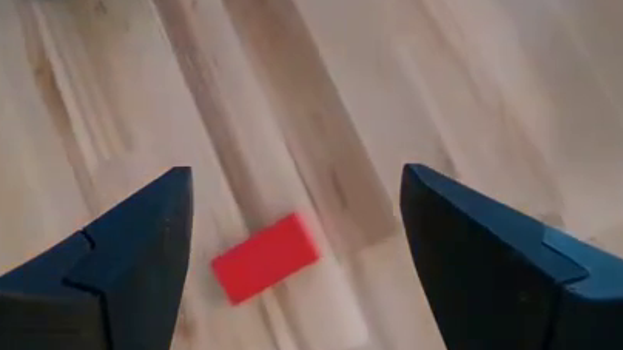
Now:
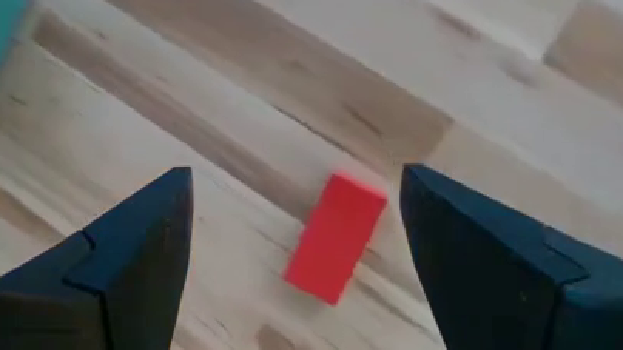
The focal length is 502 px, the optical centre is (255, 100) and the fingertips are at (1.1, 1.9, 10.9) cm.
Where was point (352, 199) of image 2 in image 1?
[294, 239]
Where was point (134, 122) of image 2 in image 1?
[177, 83]
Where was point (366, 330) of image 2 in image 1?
[242, 335]
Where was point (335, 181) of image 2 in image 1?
[291, 219]
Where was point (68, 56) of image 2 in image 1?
[160, 3]
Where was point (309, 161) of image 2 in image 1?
[283, 193]
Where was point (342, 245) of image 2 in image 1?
[268, 267]
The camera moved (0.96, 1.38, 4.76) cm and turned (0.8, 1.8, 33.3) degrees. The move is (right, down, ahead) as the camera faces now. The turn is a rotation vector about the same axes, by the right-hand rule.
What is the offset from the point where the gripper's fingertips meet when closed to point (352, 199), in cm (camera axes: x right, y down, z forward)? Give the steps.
In image 1: (294, 239)
Lens distortion: small
Without the rotation = (294, 239) rotated by (-0.8, -1.8, -33.3) degrees = (351, 206)
Disparity in y = 206 - 199 = 7 px, too small to triangulate
Estimated depth ~ 24.6 cm
Right of the camera = (x - centre x) * depth / focal length = (352 - 255) * 24.6 / 502 = 4.8 cm
Down from the camera = (y - centre y) * depth / focal length = (199 - 100) * 24.6 / 502 = 4.9 cm
From the fingertips = (right, down, depth) - fingertips = (4.8, 4.9, 24.6) - (1.1, 1.9, 10.9) = (3.7, 3.0, 13.7) cm
Would the fingertips close on that exact spot? no
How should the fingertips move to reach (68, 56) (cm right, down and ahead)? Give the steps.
In image 1: (160, 3)
Lens distortion: small
Without the rotation = (160, 3) rotated by (-0.8, -1.8, -33.3) degrees = (109, 82)
Disparity in x = 109 - 68 = 41 px
Pixels from centre = 109 - 255 = -146 px
Depth = (focal length * move right - pixels from centre * move ahead) / disparity = (502 * 0.96 - (-146) * 4.76) / 41 = (481.92 - (-694.96)) / 41 = 1176.88 / 41 = 28.7 cm
Right of the camera = (x - centre x) * depth / focal length = (68 - 255) * 28.7 / 502 = -10.7 cm
Down from the camera = (y - centre y) * depth / focal length = (56 - 100) * 28.7 / 502 = -2.5 cm
From the fingertips = (right, down, depth) - fingertips = (-10.7, -2.5, 28.7) - (1.1, 1.9, 10.9) = (-11.8, -4.4, 17.8) cm
Would the fingertips close on that exact spot? no
